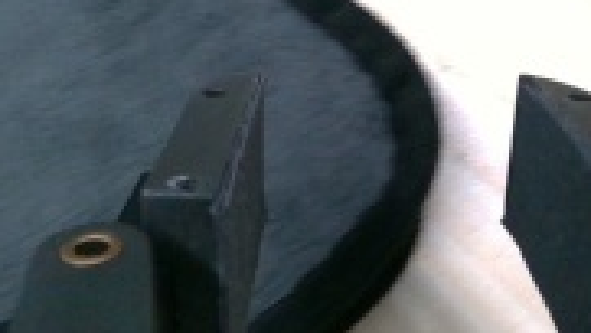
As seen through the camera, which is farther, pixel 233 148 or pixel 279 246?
pixel 279 246

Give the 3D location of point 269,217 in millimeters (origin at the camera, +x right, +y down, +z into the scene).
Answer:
(-5, 10, 143)

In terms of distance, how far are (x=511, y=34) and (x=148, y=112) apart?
3.26 inches

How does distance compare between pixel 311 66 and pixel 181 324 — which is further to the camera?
pixel 311 66

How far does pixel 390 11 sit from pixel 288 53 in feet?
0.09

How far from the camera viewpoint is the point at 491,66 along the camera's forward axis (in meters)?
0.15

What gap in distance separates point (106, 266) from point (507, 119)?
0.10m

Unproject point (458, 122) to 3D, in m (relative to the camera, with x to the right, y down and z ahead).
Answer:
(0.035, -0.009, 0.150)

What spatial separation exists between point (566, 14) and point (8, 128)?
128 millimetres

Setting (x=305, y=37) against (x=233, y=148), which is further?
(x=305, y=37)

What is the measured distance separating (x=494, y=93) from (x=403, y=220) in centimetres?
3.6

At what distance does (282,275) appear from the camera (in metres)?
0.14

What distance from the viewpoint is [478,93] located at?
0.15 metres

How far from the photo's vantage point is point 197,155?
0.08 m

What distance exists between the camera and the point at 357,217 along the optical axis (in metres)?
0.14

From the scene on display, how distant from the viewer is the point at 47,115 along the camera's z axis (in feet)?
0.52

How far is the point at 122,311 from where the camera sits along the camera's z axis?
0.06 metres

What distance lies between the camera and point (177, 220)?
0.235 ft

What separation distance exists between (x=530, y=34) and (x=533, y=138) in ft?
0.24

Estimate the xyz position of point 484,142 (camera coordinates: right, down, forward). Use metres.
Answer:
(0.040, -0.005, 0.148)

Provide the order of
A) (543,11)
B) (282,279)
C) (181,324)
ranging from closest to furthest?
(181,324) < (282,279) < (543,11)

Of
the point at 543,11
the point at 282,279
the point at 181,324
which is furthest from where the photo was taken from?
the point at 543,11

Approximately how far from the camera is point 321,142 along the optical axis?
15.0cm
